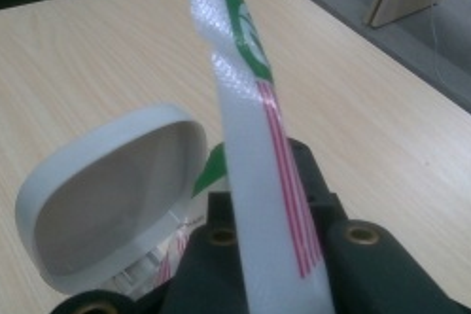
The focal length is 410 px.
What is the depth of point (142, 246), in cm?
18.1
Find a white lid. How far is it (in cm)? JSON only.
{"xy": [104, 191], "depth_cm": 14.1}
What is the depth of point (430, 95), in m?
0.475
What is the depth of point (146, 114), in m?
0.136
